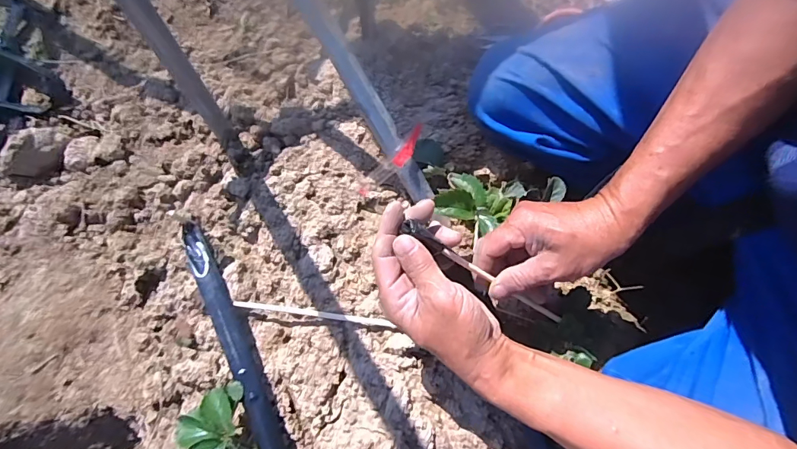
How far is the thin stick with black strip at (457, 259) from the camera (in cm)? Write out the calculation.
Edge pixels: (402, 224), (561, 317)
Physical span ≈ 17.1 cm
Span in the image = √((561 − 402)² + (317 − 224)²) = 184 px
Focal length ≈ 420 px
Distance from the camera = focal length × physical span ÷ span in the image = 420 × 17.1 ÷ 184 = 39.0 cm
